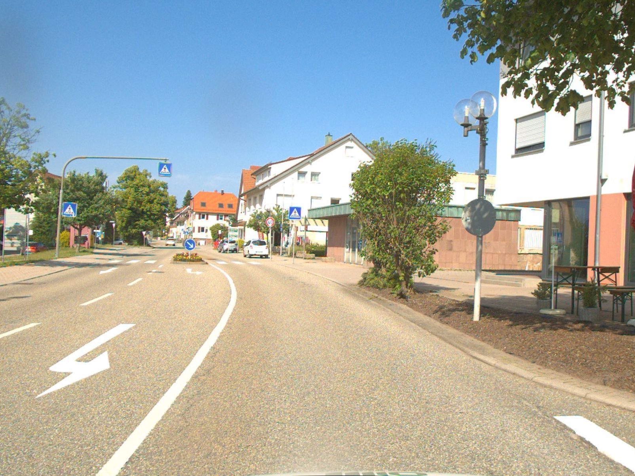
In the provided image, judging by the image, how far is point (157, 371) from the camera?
7.22 meters

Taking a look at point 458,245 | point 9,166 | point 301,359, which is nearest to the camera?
point 301,359

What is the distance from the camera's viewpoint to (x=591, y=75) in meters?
7.74

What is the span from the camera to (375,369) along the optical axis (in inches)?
292

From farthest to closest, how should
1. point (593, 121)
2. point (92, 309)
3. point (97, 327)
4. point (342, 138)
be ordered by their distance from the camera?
point (342, 138) > point (593, 121) > point (92, 309) > point (97, 327)

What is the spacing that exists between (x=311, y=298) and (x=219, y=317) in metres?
4.34

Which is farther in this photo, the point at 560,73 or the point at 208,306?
the point at 208,306

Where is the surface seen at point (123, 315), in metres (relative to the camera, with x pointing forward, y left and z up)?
(11.92, 3.56, -1.35)

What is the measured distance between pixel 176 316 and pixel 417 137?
7.14 meters

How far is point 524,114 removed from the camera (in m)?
21.9

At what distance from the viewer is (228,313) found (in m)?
12.7

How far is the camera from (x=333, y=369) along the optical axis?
7.39 m

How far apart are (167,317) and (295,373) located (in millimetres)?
5358

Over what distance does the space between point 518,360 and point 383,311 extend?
572 centimetres

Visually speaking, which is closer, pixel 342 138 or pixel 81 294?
pixel 81 294

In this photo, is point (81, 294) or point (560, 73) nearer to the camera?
point (560, 73)

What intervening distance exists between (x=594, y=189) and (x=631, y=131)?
2.01 metres

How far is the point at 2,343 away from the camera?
8727mm

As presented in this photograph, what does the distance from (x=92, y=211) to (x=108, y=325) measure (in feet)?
130

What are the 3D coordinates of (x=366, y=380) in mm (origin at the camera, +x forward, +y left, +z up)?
(6757, -519, -1439)

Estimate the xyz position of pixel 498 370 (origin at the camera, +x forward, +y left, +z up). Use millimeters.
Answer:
(7424, -2117, -1476)

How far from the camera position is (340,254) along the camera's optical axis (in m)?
42.5

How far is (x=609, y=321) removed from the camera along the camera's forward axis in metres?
8.95
